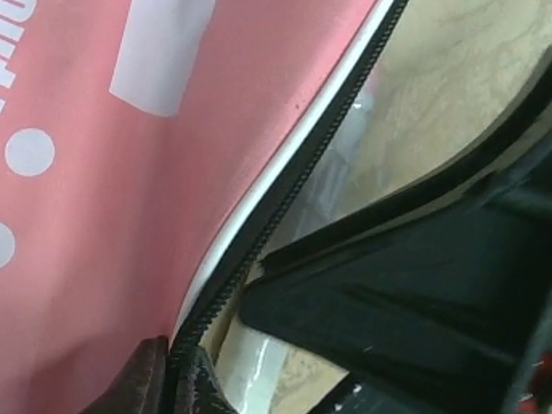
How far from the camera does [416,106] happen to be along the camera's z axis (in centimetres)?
31.4

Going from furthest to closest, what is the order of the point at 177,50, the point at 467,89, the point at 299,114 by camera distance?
the point at 467,89, the point at 177,50, the point at 299,114

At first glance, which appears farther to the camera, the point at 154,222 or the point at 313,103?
the point at 154,222

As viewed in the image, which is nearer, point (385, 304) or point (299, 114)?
point (299, 114)

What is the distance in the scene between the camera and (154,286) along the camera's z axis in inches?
6.05

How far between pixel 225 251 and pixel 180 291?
0.046 ft

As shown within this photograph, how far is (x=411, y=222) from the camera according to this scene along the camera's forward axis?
16.8cm

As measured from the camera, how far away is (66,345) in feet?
0.540

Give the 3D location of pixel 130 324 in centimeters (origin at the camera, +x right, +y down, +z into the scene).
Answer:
(-3.8, 3.1, 16.0)

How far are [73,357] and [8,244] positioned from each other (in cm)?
3.6

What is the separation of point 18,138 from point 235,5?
69 mm

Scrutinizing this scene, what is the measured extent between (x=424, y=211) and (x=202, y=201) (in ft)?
0.204

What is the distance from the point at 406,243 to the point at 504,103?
22.2 cm

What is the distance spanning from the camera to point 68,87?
0.175 m

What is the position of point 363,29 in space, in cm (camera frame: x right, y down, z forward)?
(1.8, -3.7, 13.6)

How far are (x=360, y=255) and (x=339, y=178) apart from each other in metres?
0.119

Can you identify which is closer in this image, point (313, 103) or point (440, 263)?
point (313, 103)

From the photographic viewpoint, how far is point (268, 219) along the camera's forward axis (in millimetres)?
133

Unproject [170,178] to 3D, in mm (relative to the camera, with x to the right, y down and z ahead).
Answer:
(-28, -7, 162)

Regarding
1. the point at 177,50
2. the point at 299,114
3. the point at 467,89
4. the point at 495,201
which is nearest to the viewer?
the point at 299,114

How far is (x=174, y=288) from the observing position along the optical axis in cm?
13.9

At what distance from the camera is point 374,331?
0.577 feet

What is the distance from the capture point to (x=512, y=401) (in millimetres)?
157
